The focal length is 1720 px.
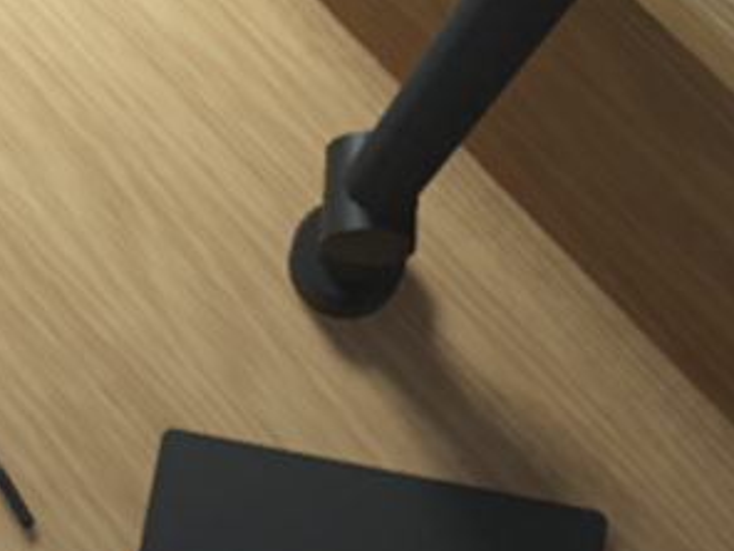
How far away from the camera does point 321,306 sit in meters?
1.211

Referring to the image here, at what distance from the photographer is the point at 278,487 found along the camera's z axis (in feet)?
3.825

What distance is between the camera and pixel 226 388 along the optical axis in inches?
47.13

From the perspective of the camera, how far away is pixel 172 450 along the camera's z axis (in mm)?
1163

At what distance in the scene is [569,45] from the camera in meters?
1.089

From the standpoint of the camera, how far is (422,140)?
98.7 cm

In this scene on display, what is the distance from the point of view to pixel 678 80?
102.4 cm

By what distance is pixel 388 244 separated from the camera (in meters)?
1.106
